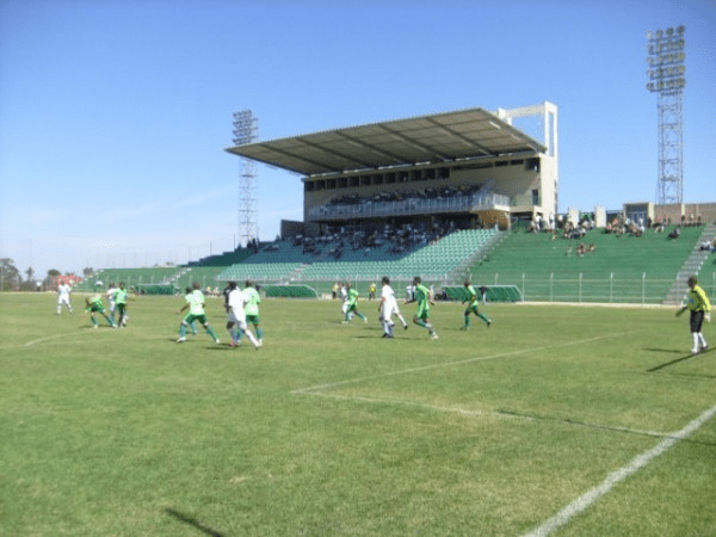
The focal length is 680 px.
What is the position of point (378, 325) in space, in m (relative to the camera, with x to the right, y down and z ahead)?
(0.84, 2.28, 27.16)

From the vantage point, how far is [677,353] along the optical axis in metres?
15.9

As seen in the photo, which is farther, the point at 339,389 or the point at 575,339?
the point at 575,339

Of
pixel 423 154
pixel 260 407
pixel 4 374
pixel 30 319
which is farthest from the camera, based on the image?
pixel 423 154

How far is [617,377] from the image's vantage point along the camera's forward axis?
11984mm

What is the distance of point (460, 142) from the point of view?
203 feet

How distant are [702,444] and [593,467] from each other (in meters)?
1.59

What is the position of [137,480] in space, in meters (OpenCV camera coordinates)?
(-1.96, 1.88, 6.00)

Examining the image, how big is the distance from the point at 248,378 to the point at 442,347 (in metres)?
6.94

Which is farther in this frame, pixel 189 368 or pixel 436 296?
pixel 436 296

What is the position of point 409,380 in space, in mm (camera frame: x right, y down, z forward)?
(912, 1960, 11867)

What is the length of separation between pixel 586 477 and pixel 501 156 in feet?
206

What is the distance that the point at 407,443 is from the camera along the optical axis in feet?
24.0

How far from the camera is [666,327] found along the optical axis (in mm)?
25062

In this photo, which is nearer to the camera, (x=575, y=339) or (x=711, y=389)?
(x=711, y=389)

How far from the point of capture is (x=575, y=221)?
63594 millimetres

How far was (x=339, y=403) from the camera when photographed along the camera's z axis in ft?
31.4

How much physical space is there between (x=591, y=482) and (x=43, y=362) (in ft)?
41.0

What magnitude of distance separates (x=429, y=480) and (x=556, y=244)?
174 ft

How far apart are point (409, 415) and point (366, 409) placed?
0.68 metres

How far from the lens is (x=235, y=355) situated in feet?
53.2

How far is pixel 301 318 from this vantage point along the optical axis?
104 feet

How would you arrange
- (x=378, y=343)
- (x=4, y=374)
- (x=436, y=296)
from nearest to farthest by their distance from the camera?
(x=4, y=374) < (x=378, y=343) < (x=436, y=296)
